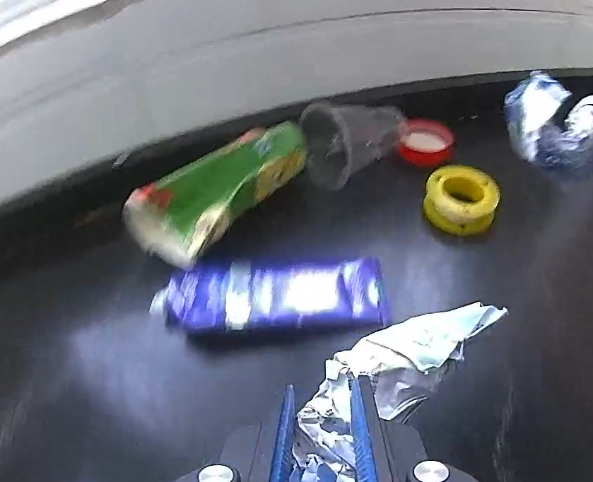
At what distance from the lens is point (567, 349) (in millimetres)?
229

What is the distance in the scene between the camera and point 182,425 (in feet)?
0.73

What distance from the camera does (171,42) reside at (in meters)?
0.29

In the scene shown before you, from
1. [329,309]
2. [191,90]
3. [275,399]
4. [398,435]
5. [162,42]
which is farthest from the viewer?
[191,90]

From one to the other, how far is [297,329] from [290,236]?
0.255 ft

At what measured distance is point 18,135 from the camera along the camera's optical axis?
290mm

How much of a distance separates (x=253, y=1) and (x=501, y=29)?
0.24 meters

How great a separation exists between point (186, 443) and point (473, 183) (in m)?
0.27

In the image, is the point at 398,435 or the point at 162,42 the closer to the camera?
the point at 398,435

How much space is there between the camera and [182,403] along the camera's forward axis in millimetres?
232

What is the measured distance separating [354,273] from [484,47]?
0.27m

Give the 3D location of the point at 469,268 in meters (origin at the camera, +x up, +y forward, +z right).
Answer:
(-0.017, 0.279, 0.118)

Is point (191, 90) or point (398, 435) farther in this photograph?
point (191, 90)

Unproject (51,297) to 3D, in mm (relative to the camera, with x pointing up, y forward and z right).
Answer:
(-39, 296, -190)

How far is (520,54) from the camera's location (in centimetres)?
37.9

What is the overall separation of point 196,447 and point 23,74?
285 mm

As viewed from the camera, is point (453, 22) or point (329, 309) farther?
point (453, 22)

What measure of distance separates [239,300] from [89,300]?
12.3 centimetres

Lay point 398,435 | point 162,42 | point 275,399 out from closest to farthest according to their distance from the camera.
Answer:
point 398,435, point 275,399, point 162,42

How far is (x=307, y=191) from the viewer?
0.34 metres

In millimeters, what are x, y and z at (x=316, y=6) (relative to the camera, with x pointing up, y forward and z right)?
(183, 301, 14)

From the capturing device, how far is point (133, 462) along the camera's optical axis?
20.9 cm

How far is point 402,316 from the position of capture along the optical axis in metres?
0.26
